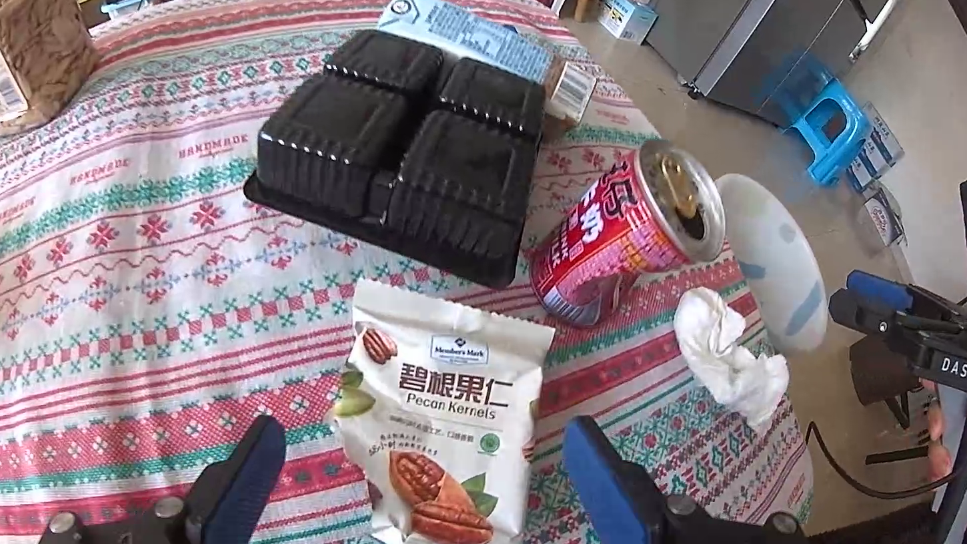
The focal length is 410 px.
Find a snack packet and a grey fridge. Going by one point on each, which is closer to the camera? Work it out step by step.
Snack packet: at (435, 410), depth ≈ 14.3 cm
Grey fridge: at (716, 31), depth ≈ 78.0 cm
Compare the depths: 14.3 < 78.0
Closer: snack packet
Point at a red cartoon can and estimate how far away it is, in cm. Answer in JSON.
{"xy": [653, 214], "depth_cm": 10.9}
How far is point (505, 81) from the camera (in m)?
0.17
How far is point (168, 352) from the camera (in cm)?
14.2
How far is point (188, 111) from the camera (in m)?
0.19
